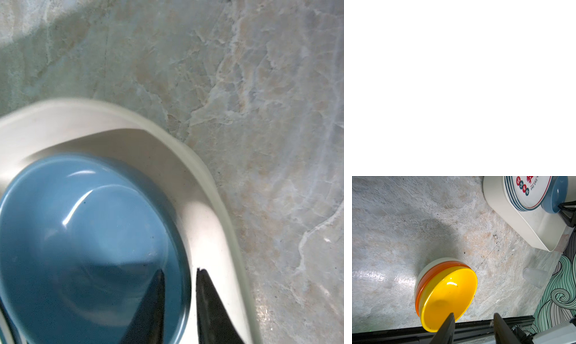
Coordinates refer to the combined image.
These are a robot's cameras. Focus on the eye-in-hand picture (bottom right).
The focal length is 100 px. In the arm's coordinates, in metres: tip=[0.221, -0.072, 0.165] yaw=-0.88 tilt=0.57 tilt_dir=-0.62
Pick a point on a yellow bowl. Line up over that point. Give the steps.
Yellow bowl: pixel (449, 297)
Going straight down, the gripper lands at: (436, 266)
Gap right in the image ≈ 0.009 m
Gap up in the image ≈ -0.050 m
Image right, in the arm's axes = (cos(yaw), sin(yaw)) = (cos(-0.88), sin(-0.88)) = (0.637, -0.771)
Image up, in the arm's axes = (-sin(yaw), cos(yaw)) = (0.771, 0.637)
Move = gap right × image right + gap up × image up = 0.009 × (0.637, -0.771) + (-0.050) × (0.771, 0.637) = (-0.033, -0.039) m
Target = tip + move = (0.221, -0.072) + (-0.033, -0.039) = (0.188, -0.111) m
Length of the move = √((-0.033)² + (-0.039)²) = 0.051 m
Already lined up (within 0.02 m)? 0.051 ≥ 0.02, so no
